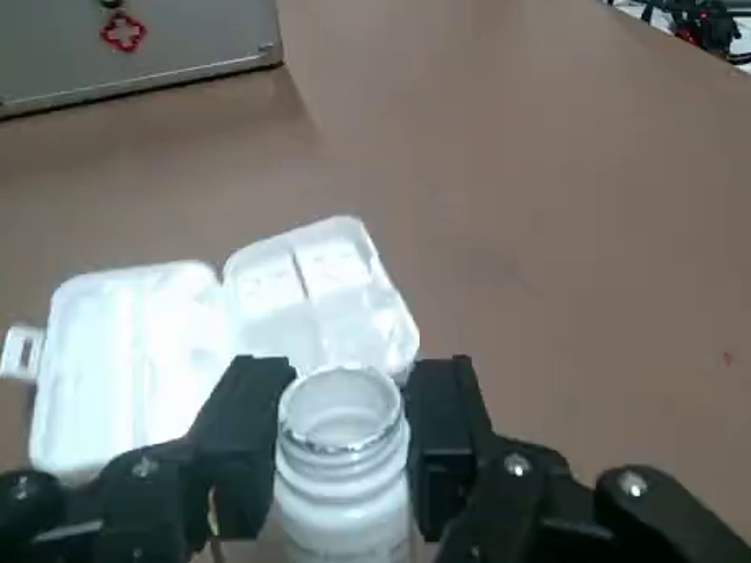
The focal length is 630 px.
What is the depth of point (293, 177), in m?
0.415
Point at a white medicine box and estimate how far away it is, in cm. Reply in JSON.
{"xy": [216, 323], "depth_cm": 29.1}
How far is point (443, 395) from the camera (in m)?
0.128
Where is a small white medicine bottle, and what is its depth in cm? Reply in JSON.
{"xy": [340, 467], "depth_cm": 11.4}
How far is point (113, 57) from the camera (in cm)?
50.0
